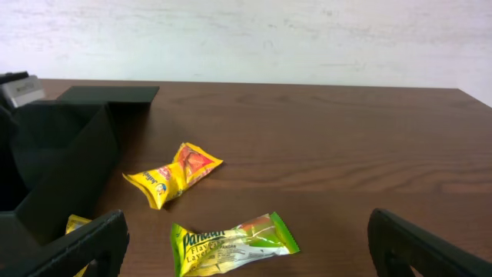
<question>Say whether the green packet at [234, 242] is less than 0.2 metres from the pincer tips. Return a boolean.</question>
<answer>True</answer>
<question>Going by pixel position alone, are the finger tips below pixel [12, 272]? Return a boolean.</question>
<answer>False.</answer>
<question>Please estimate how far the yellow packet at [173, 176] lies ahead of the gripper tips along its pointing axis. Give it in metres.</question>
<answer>0.182 metres.</answer>
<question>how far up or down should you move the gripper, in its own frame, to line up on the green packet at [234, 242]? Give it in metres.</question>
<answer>0.125 metres down.</answer>
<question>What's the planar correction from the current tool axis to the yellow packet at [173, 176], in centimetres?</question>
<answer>8.6 centimetres left, then 9.7 centimetres down.</answer>
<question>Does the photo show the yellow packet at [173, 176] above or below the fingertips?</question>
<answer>Above.</answer>
